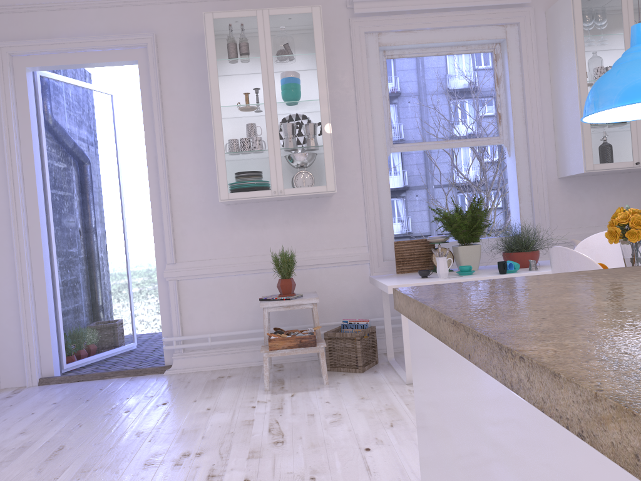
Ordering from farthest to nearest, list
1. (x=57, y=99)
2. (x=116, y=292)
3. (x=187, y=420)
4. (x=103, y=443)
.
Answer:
(x=116, y=292) → (x=57, y=99) → (x=187, y=420) → (x=103, y=443)

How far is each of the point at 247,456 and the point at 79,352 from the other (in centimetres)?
269

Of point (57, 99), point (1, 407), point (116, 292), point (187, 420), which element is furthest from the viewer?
point (116, 292)

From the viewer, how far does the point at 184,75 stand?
4204mm

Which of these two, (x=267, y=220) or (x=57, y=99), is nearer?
(x=267, y=220)

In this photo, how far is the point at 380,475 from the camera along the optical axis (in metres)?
2.18

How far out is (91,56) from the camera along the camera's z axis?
4.21 metres

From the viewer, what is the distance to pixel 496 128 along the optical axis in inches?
178

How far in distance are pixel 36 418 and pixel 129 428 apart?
2.48 ft

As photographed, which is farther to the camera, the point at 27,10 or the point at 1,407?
the point at 27,10

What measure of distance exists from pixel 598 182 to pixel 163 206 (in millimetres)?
3402

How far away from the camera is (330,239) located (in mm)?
4288

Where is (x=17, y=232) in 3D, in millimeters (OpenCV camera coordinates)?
(-2249, -63, 4116)

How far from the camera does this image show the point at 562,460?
0.47 m

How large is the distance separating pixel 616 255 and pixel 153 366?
3.45 meters

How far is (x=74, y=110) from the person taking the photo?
473 centimetres

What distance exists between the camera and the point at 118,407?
3.41 meters

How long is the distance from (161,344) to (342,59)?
3165mm

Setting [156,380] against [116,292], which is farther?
[116,292]

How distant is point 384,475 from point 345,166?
258 cm

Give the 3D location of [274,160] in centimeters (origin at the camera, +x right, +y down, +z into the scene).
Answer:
(-32, -55, 386)

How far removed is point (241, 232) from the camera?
167 inches

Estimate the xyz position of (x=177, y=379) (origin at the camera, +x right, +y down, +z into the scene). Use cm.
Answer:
(-102, 100, 397)
